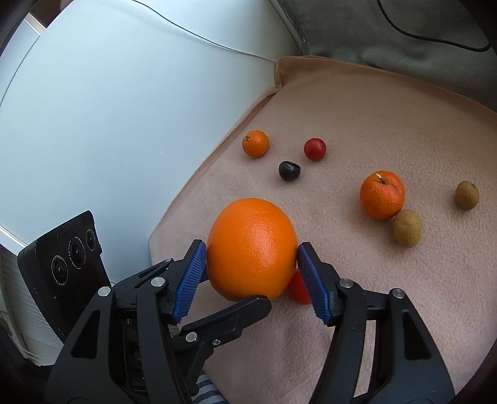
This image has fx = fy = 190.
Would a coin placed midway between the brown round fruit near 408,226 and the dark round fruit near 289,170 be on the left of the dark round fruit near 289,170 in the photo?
No.
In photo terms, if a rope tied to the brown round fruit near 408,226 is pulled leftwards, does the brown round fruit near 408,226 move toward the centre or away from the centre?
Toward the centre.
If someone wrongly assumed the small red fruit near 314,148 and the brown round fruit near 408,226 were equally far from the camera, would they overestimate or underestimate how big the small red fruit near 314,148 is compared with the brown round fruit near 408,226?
Underestimate.
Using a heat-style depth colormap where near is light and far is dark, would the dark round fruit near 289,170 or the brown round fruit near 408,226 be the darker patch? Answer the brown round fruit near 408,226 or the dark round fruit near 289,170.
The dark round fruit.
